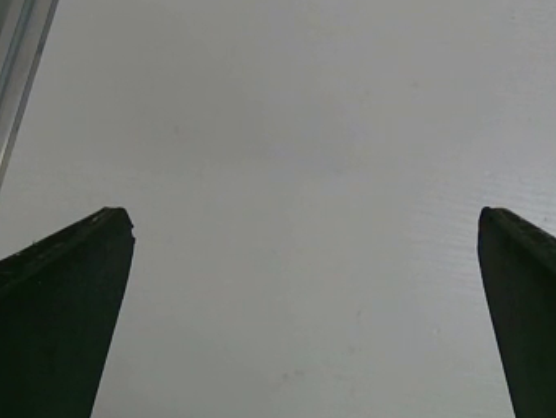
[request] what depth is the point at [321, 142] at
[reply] Roughly 0.399 m from the viewpoint.
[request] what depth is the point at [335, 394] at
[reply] Roughly 0.371 m from the viewpoint.
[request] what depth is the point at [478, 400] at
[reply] Roughly 0.362 m from the viewpoint.
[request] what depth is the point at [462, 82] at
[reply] Roughly 0.396 m from the viewpoint.
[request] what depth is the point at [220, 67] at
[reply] Roughly 0.415 m from the viewpoint.
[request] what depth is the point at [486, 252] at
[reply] Roughly 0.140 m from the viewpoint.
